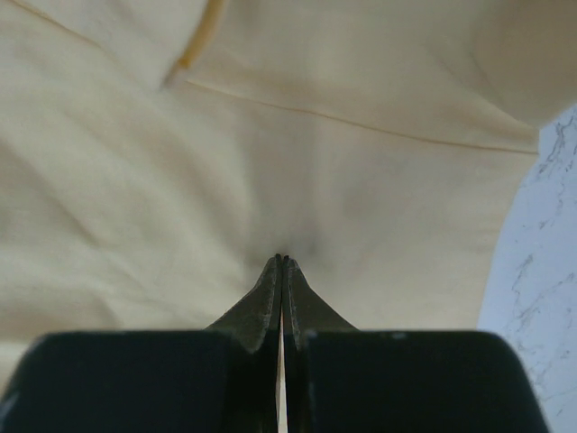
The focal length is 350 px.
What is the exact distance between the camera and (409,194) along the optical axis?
0.492ft

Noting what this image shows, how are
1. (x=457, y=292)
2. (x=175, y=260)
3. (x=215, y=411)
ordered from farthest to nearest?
1. (x=457, y=292)
2. (x=175, y=260)
3. (x=215, y=411)

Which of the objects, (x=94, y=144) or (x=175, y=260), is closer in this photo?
(x=94, y=144)

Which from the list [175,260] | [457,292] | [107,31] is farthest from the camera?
[457,292]

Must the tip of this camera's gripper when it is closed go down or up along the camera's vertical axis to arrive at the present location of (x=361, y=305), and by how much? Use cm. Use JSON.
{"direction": "down", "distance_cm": 2.1}

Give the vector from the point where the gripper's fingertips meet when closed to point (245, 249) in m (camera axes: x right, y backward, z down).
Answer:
(-0.015, 0.000, -0.007)

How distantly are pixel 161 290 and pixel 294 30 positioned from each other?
4.50 inches

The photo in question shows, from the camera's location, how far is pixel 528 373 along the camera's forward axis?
210mm

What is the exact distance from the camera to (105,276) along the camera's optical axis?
0.144m

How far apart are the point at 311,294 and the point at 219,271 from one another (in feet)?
0.196

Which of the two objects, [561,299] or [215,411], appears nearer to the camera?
[215,411]

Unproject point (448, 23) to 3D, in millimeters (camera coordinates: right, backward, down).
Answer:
(59, -127, -71)

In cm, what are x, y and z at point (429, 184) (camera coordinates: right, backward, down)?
(6.1, -15.0, -1.4)

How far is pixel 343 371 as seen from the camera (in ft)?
0.105

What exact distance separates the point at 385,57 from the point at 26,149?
0.131 meters

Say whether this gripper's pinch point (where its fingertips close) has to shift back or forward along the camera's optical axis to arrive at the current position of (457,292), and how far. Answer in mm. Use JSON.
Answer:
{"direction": "forward", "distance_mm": 26}

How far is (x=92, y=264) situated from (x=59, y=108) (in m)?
0.061

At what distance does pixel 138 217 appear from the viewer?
0.137m

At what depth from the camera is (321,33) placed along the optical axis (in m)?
0.120

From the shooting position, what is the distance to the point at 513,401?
30 mm

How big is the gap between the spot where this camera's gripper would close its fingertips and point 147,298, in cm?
6.0

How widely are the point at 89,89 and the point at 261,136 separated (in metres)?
0.061

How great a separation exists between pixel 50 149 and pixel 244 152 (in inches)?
2.66

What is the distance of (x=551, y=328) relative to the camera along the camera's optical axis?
197 millimetres

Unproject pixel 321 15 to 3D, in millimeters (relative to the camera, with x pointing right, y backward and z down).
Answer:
(12, -118, -68)

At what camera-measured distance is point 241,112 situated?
12.8 centimetres

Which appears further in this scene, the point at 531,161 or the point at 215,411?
the point at 531,161
